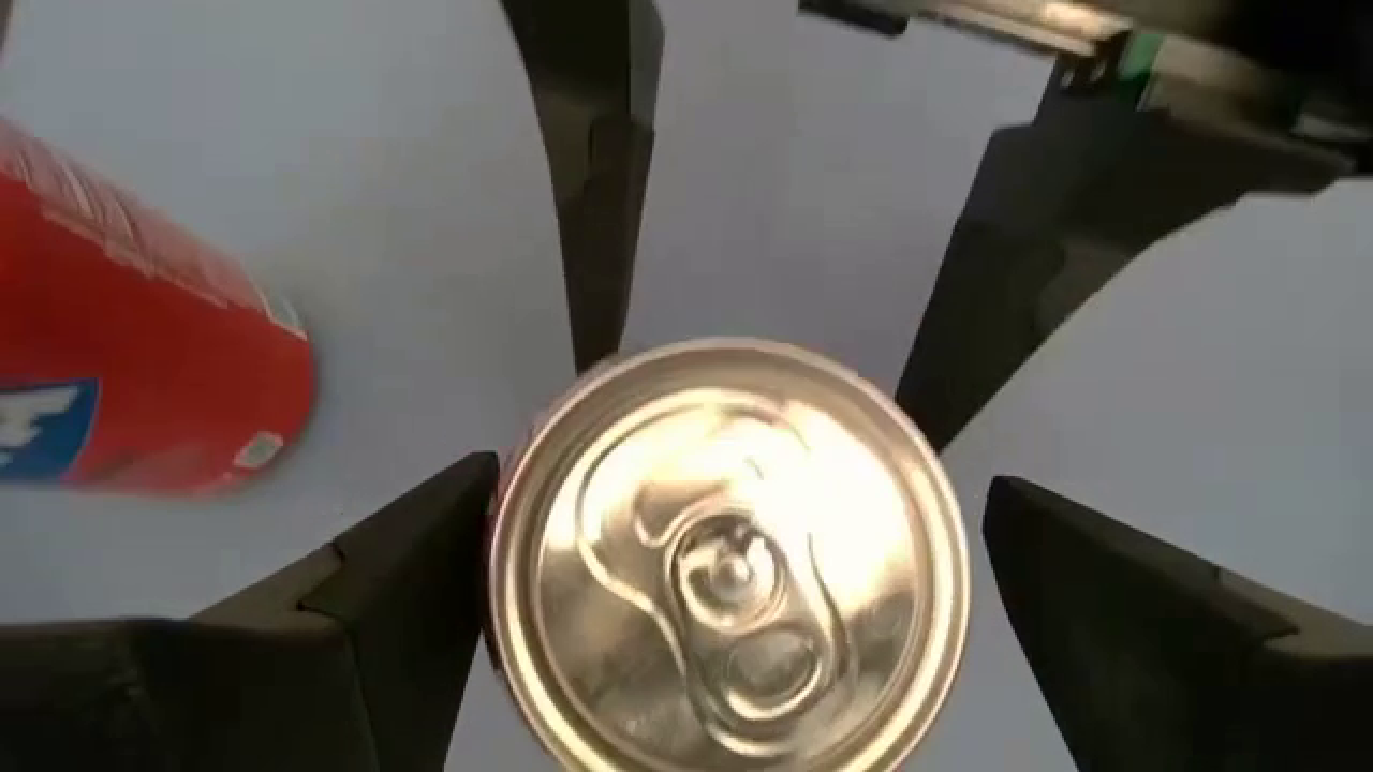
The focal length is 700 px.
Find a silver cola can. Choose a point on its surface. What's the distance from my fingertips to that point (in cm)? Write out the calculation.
Where the fingertips would meet: pixel (765, 510), depth ≈ 10.9 cm
Silver cola can: pixel (726, 569), depth ≈ 8.6 cm
Ahead = object depth − fingertip depth = 8.6 − 10.9 = -2.3 cm
Right of the fingertips ≈ -0.7 cm
Down from the fingertips ≈ 0.3 cm
Total distance = √(ahead² + right² + down²) = √((-2.3)² + (-0.7)² + 0.3²) = 2.4 cm
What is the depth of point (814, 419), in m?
0.090
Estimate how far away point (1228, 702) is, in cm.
6.8
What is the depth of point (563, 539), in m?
0.086
